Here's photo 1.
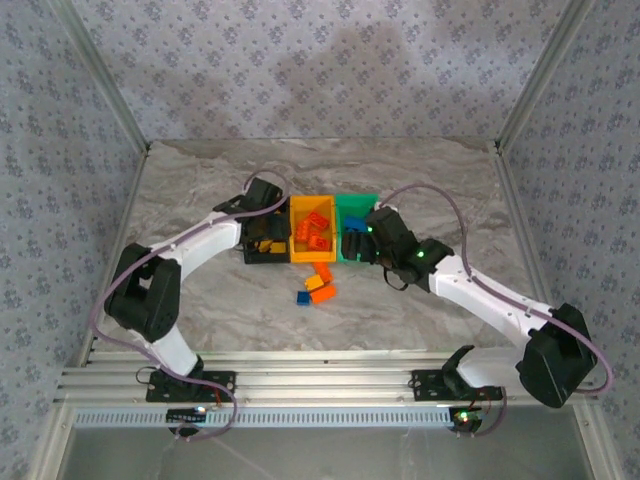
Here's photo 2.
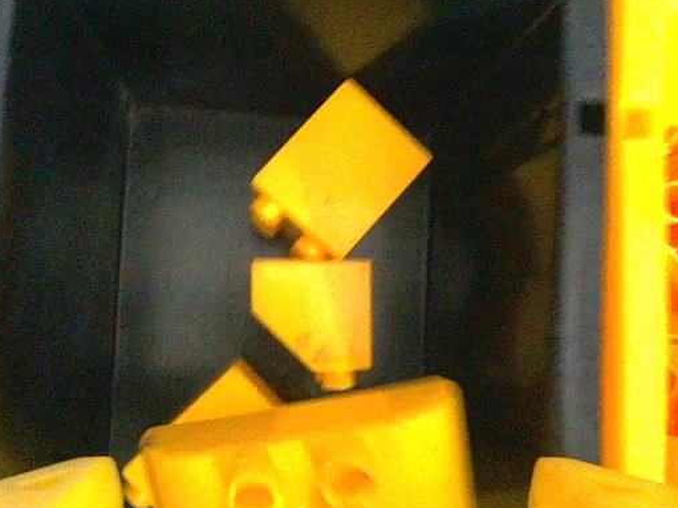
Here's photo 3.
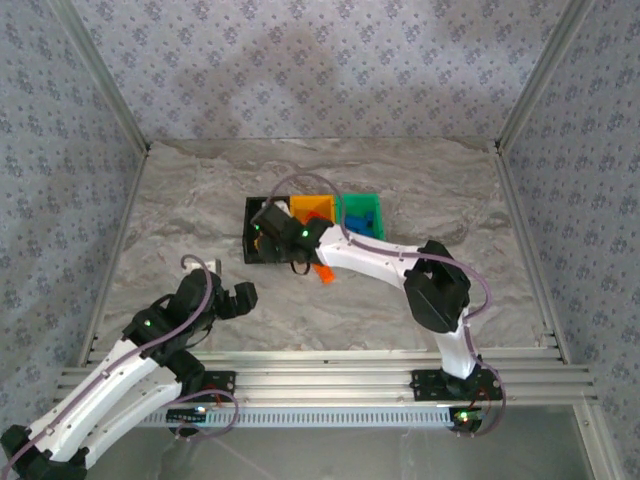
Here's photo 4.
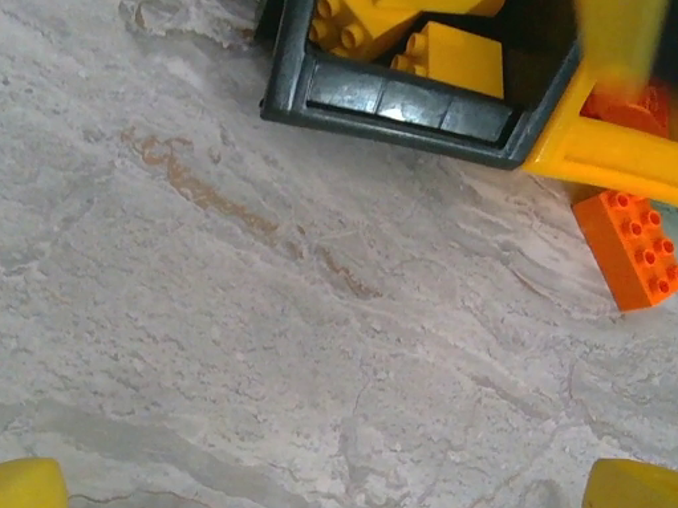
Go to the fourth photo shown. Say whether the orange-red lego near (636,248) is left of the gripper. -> nope
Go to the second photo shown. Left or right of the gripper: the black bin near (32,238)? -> left
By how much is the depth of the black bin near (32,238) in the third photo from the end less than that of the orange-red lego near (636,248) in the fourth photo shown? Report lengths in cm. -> 16.1 cm
